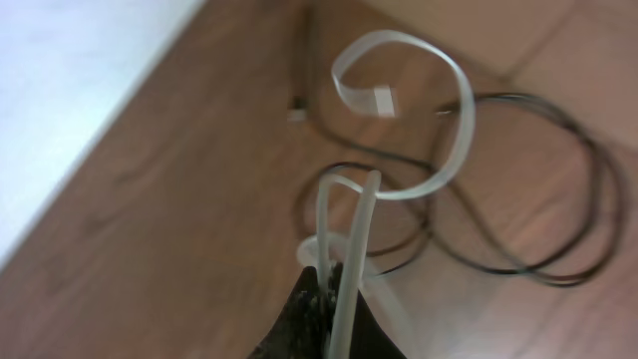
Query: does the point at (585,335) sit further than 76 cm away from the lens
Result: no
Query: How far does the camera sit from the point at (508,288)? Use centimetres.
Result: about 34.5 cm
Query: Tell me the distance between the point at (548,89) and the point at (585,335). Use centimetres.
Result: about 26.4 cm
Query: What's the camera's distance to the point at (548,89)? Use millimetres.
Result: about 363 mm
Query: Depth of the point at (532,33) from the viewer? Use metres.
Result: about 0.325 m
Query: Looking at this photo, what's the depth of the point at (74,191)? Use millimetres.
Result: about 452 mm
